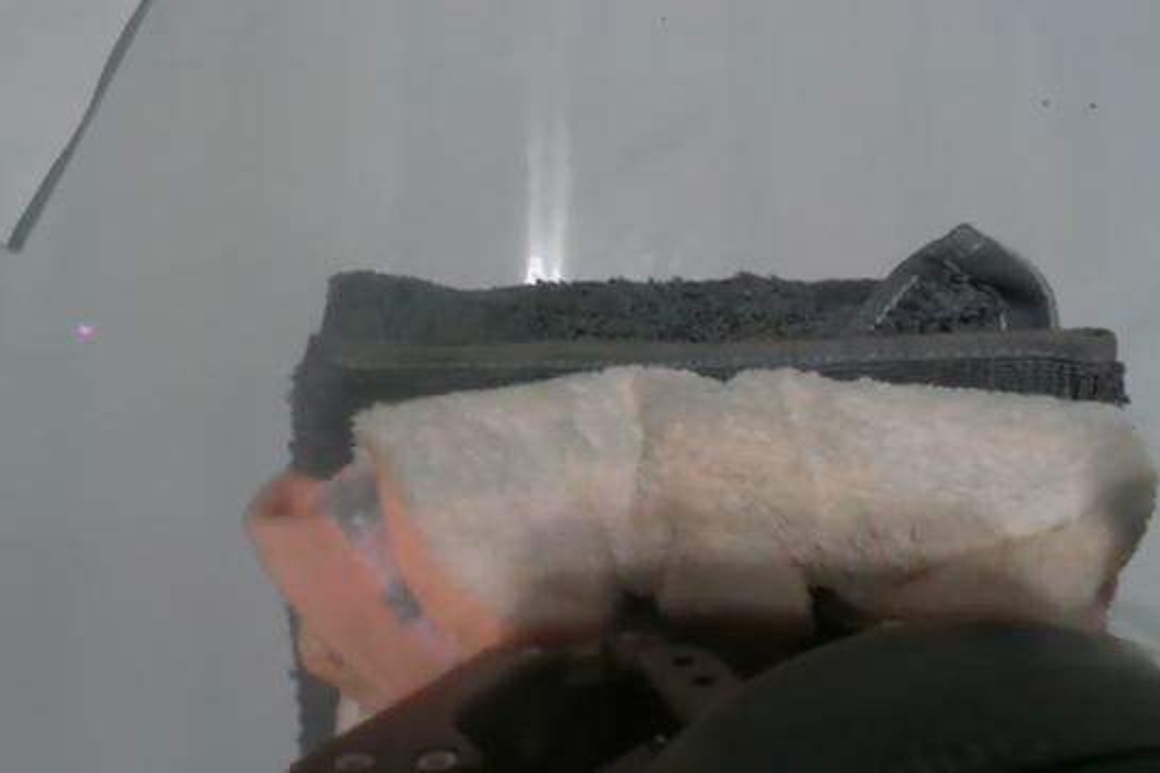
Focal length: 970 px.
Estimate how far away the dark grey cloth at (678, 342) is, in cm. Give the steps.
Actual size ≈ 16.4 cm
Edge pixels: (295, 379), (1052, 308)
Apparent size = sqrt((1052 - 295)^2 + (379 - 308)^2) = 760 px
Distance from the camera = focal length * actual size / apparent size = 970 * 16.4 / 760 = 20.9 cm
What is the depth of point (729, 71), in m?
0.270
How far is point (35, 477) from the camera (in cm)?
25.7
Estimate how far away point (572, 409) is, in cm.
16.0
